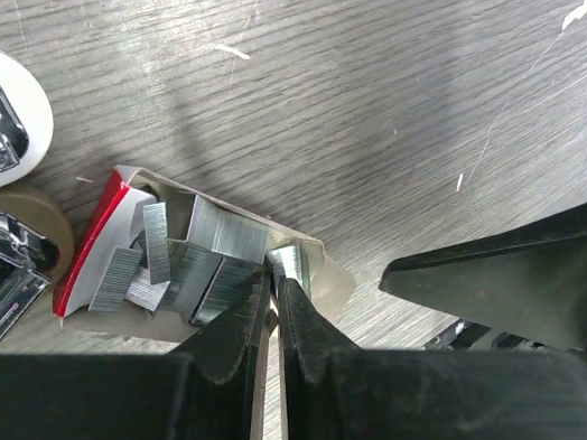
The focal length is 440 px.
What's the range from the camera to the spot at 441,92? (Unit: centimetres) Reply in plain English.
The spot at 441,92 is at a depth of 16.5 cm.
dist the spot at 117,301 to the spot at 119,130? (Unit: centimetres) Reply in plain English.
The spot at 117,301 and the spot at 119,130 are 4.2 cm apart.
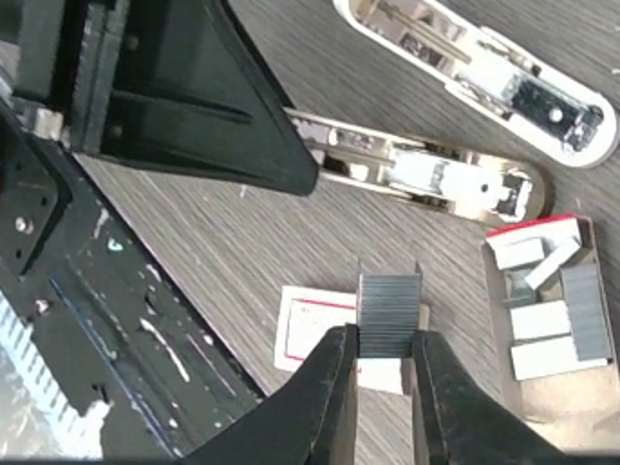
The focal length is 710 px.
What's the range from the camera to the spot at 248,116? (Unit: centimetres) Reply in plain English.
The spot at 248,116 is at a depth of 25.0 cm.
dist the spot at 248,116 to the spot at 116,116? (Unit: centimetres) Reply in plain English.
The spot at 248,116 and the spot at 116,116 are 4.3 cm apart.
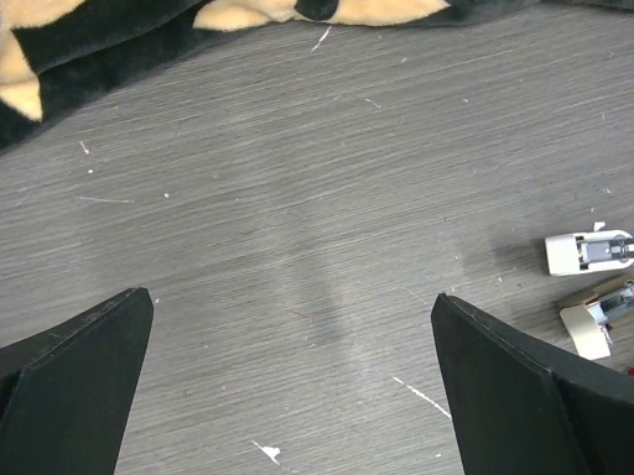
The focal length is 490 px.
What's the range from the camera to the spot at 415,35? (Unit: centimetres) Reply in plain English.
The spot at 415,35 is at a depth of 36.1 cm.
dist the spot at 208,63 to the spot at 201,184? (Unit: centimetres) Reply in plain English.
The spot at 208,63 and the spot at 201,184 are 8.9 cm apart.
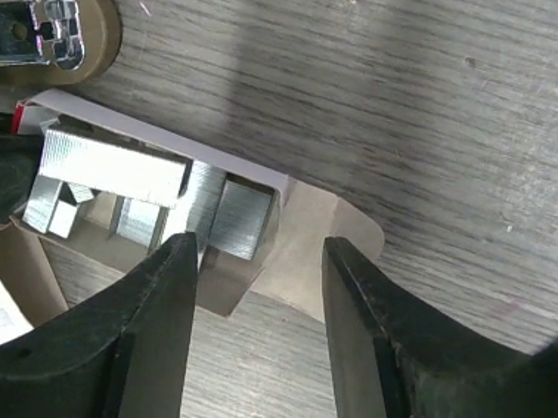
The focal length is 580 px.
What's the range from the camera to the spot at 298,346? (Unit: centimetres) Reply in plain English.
The spot at 298,346 is at a depth of 16.9 cm.
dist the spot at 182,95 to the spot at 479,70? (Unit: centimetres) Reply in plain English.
The spot at 182,95 and the spot at 479,70 are 7.2 cm apart.
